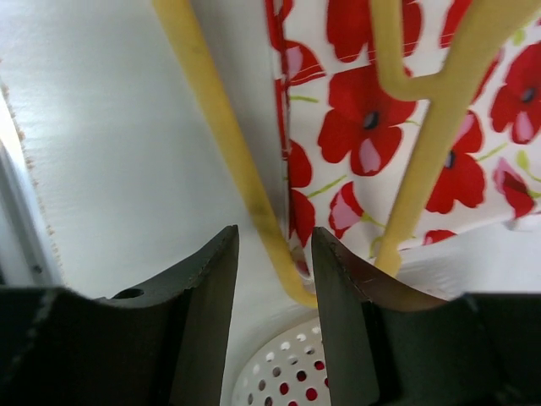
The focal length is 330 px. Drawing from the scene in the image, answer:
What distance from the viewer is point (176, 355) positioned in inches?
2.86

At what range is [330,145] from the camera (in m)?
0.152

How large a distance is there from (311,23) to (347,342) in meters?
0.110

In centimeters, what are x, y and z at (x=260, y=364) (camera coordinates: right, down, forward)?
(-0.9, 10.1, 20.6)

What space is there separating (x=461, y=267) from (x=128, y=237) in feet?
0.867

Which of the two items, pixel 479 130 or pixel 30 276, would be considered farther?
pixel 479 130

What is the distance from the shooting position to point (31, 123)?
11.7cm

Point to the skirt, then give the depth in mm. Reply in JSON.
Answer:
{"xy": [358, 126], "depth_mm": 152}

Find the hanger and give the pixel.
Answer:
(221,126)

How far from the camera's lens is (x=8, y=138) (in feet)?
0.381

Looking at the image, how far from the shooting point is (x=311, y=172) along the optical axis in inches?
6.09

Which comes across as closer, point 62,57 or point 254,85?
point 62,57

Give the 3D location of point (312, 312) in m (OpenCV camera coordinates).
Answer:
(0.025, 0.072, 0.219)

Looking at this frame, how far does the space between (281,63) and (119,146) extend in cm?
7.2

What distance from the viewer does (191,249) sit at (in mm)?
164

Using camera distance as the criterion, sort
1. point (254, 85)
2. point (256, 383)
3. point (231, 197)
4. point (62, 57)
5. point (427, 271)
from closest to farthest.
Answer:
point (62, 57), point (254, 85), point (231, 197), point (256, 383), point (427, 271)

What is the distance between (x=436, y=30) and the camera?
0.143 m

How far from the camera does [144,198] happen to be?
5.67 inches

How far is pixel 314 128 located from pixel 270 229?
54mm
